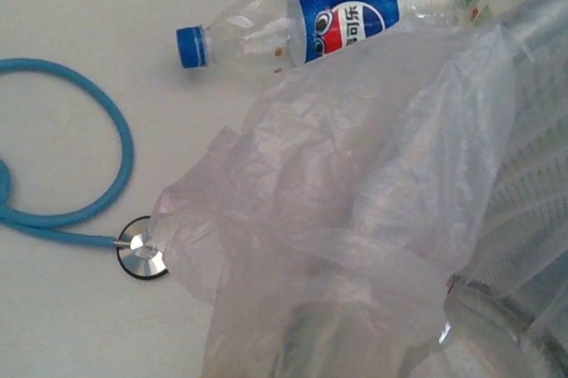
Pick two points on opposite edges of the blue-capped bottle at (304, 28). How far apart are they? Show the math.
True size ≈ 24.1 cm
Opposite edges: (177, 45), (464, 7)
Size in the image = √((464 - 177)² + (45 - 7)²) = 290 px
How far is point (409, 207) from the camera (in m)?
0.08
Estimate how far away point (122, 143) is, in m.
0.38
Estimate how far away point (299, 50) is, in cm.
37.0
